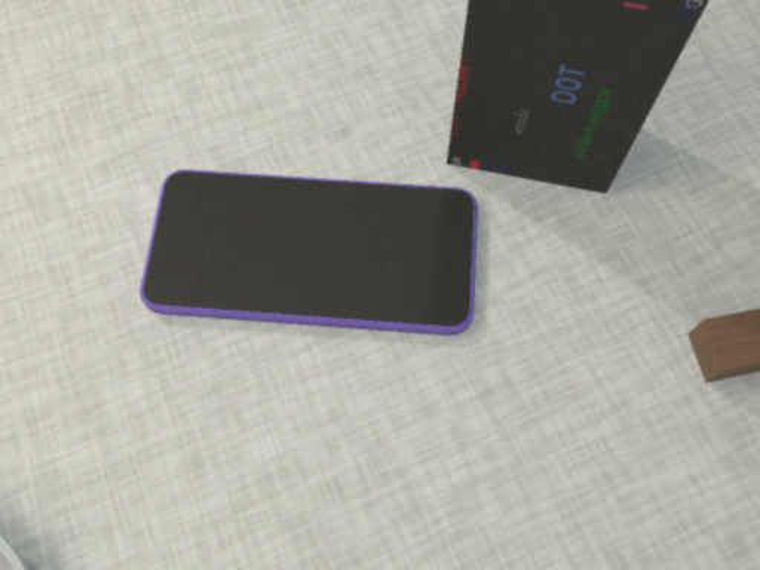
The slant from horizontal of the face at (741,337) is 0 degrees.
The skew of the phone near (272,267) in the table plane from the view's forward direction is 84 degrees.
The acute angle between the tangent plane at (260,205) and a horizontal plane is 0 degrees.
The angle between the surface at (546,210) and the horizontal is 0 degrees.
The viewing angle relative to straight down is 22 degrees.
